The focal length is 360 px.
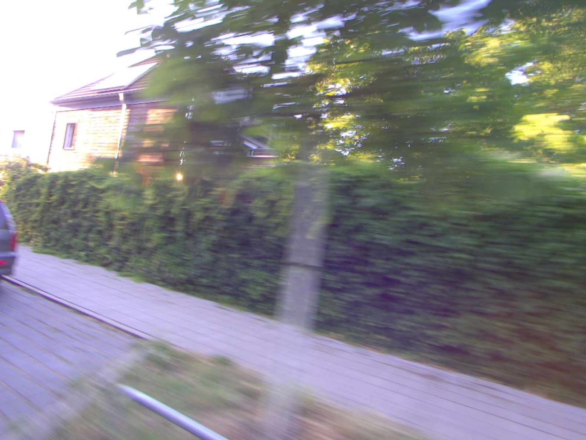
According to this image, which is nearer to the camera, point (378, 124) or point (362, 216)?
point (378, 124)

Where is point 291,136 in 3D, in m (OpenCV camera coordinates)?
(-0.02, -0.76, 3.44)

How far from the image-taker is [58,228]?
10.2 meters

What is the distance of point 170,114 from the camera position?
2285 millimetres

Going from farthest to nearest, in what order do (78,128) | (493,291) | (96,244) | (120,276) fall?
(78,128)
(96,244)
(120,276)
(493,291)

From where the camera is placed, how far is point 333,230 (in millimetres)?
5729

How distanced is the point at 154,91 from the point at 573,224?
475cm

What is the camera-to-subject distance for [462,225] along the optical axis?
16.2ft

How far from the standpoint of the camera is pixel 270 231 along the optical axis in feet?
20.8

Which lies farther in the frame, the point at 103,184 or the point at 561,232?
the point at 103,184

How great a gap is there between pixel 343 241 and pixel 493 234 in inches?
78.9

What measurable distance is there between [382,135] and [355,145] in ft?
3.04

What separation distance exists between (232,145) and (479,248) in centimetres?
412

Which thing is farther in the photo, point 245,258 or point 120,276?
point 120,276

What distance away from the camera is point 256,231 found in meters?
6.64

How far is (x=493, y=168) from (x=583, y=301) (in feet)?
11.1

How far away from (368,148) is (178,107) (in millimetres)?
1425

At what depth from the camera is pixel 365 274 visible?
5819mm

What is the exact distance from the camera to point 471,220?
4.90 m

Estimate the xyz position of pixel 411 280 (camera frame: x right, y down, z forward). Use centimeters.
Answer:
(170, 84, 528)

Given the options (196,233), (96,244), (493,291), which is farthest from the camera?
(96,244)

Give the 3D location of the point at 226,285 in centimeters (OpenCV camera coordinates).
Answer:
(-130, 122, 690)

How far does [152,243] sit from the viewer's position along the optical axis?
7.73 metres
